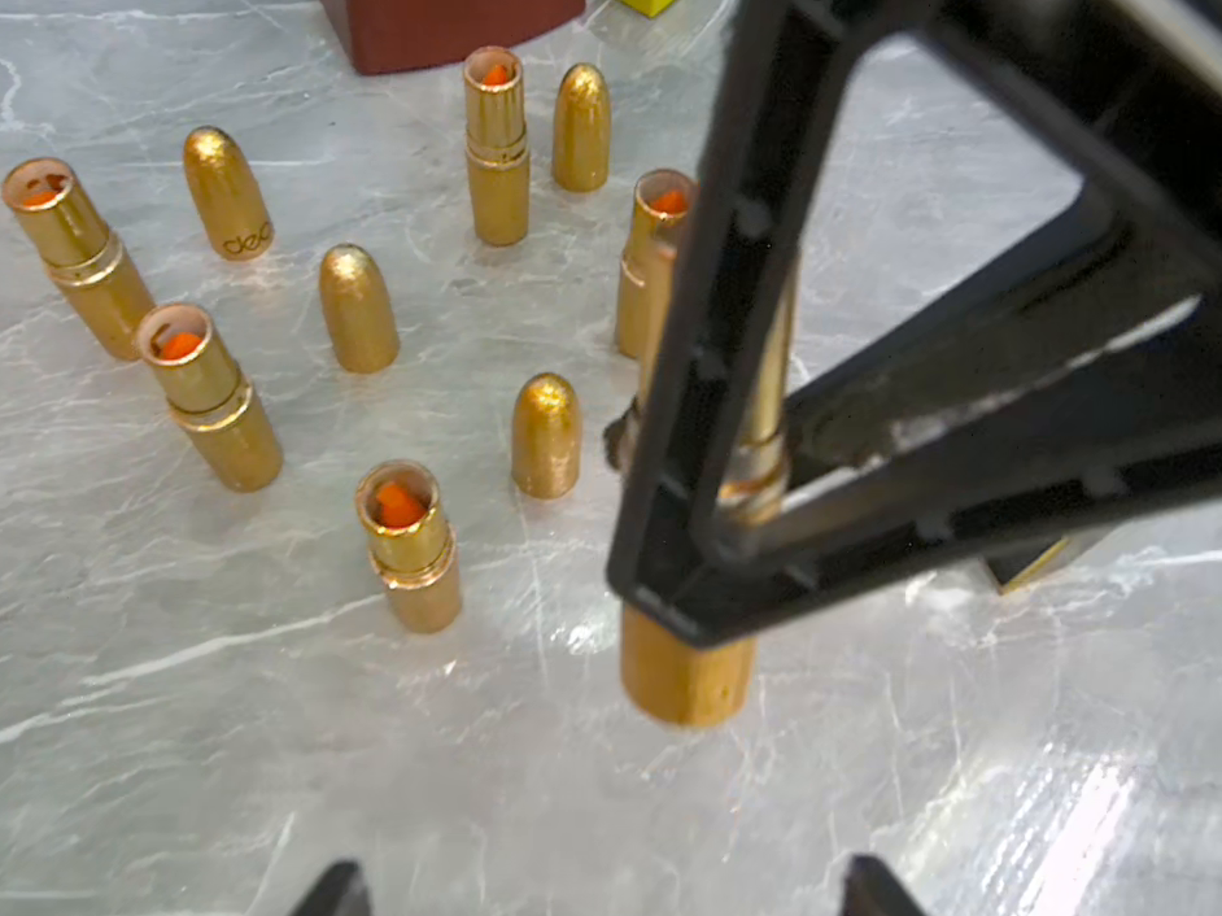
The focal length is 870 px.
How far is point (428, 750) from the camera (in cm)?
20.9
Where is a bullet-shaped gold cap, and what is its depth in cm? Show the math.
Location: (354, 299)
Opposite edges: (341, 244), (372, 371)
Size in pixels = √((372 - 341)² + (371 - 244)²) = 131 px
Real size ≈ 3.8 cm
Distance from the camera = focal length × real size / size in pixels = 870 × 3.8 / 131 = 25.2 cm
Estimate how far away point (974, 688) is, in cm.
22.6
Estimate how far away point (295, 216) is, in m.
0.283
